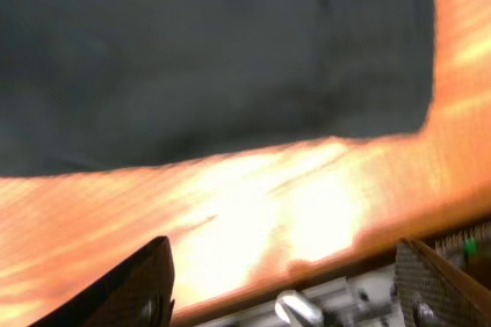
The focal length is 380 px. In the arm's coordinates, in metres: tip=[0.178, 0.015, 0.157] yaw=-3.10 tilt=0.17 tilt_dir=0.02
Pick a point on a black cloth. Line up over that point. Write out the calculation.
Black cloth: at (152, 36)
Going straight down, the gripper lands at: (337, 64)
Error right in the picture ≈ -0.133 m
Error up in the picture ≈ 0.013 m
Picture right, in the arm's axes = (cos(yaw), sin(yaw)) = (cos(-3.10), sin(-3.10)) = (-0.999, -0.042)
Picture up, in the arm's axes = (-sin(yaw), cos(yaw)) = (0.042, -0.999)
Move = error right · picture right + error up · picture up = -0.133 · (-0.999, -0.042) + 0.013 · (0.042, -0.999) = (0.133, -0.007) m
New position = tip + move = (0.178, 0.015) + (0.133, -0.007) = (0.311, 0.008) m
Length of the move = √(0.133² + (-0.007)²) = 0.133 m
Lined up before moving (within 0.02 m)? 0.133 ≥ 0.02, so no
